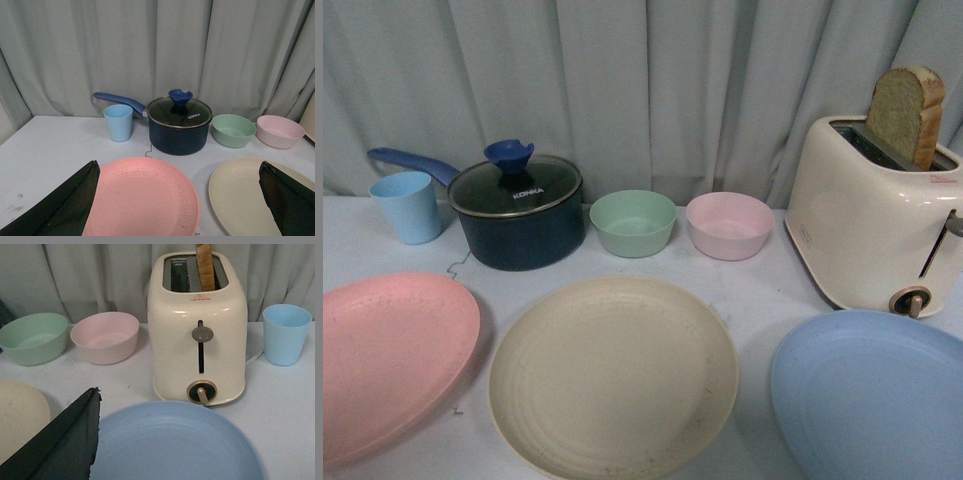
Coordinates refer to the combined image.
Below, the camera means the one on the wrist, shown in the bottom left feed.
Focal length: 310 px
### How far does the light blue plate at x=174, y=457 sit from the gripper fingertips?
29.9 cm

